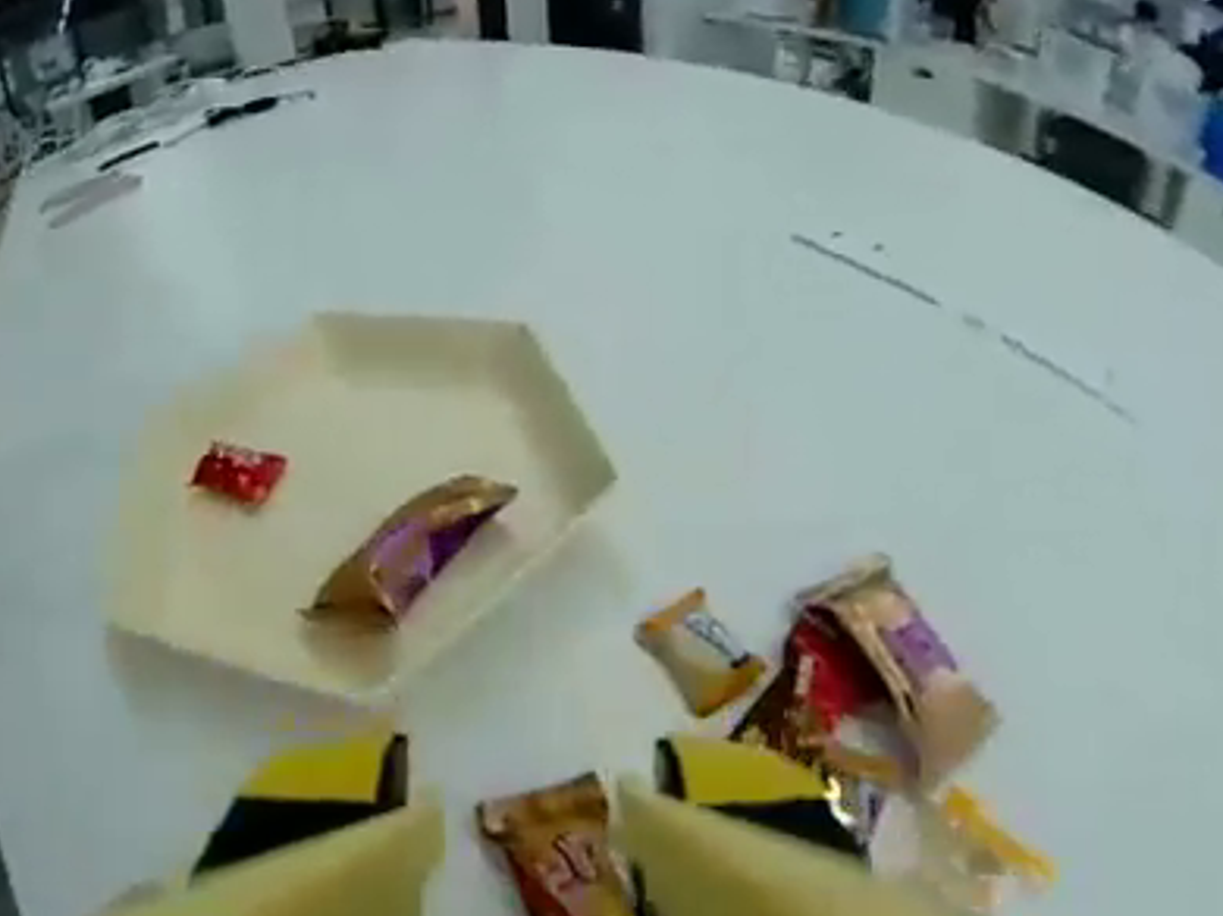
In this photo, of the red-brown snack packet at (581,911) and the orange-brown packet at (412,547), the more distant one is the orange-brown packet.
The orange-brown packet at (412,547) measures 1 inch across.
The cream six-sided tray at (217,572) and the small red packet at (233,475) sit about 2 inches from each other.
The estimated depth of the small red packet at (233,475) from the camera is 11 inches.
